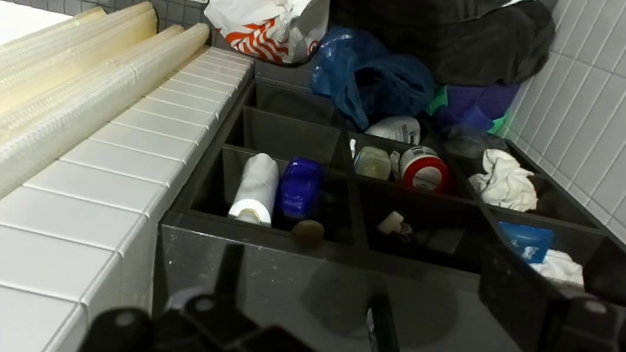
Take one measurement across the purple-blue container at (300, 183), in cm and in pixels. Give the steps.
True span: about 11.5 cm
Edges: (293, 217), (306, 158)
Apparent span = sqrt((306 - 293)^2 + (217 - 158)^2) = 60 px
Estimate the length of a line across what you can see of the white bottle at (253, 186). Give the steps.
True span: about 6.1 cm
Edges: (240, 184), (276, 192)
Apparent span = sqrt((276 - 240)^2 + (192 - 184)^2) = 37 px
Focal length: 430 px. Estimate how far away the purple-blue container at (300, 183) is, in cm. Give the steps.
Distance = focal length * true span / apparent span = 430 * 11.5 / 60 = 82.4 cm
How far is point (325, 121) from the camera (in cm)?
116.0
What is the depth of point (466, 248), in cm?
81.6
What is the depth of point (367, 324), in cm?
55.5
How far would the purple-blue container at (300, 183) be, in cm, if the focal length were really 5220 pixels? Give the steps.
Distance = focal length * true span / apparent span = 5220 * 11.5 / 60 = 1000.5 cm
